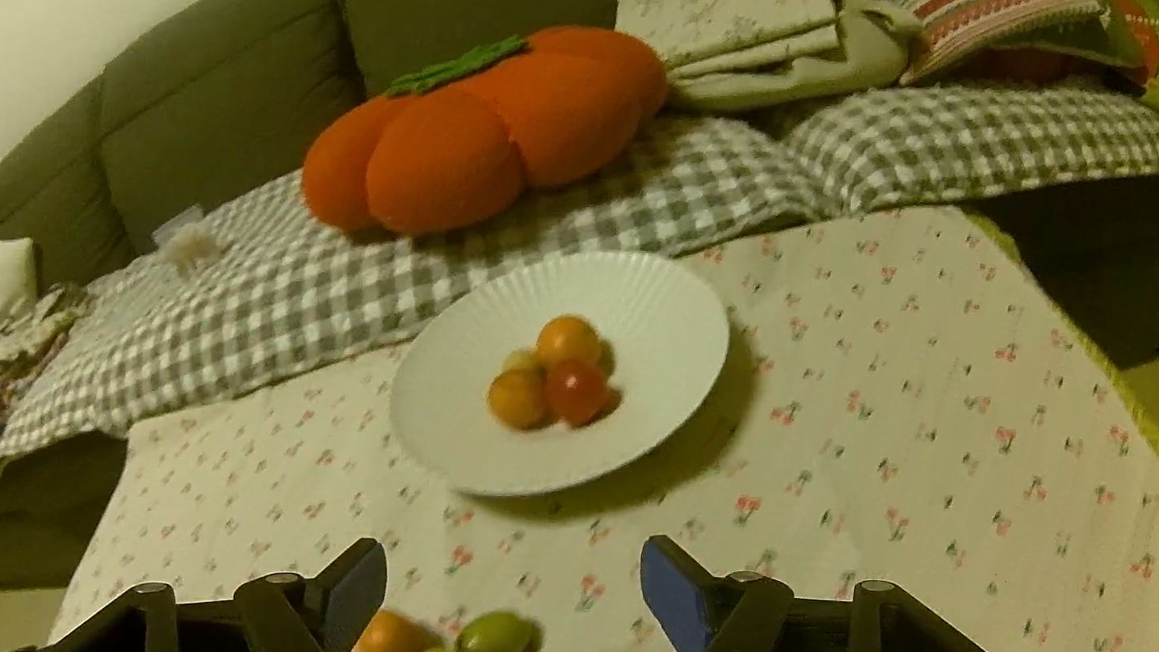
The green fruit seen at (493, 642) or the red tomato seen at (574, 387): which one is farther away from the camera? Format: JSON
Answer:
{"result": "red tomato"}
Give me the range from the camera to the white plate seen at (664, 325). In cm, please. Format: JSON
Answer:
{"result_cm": 36}
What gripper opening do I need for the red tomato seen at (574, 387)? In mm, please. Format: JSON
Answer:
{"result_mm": 37}
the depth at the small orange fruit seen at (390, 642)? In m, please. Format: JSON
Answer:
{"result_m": 0.26}
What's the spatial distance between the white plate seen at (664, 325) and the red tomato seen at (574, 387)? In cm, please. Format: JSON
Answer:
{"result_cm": 8}
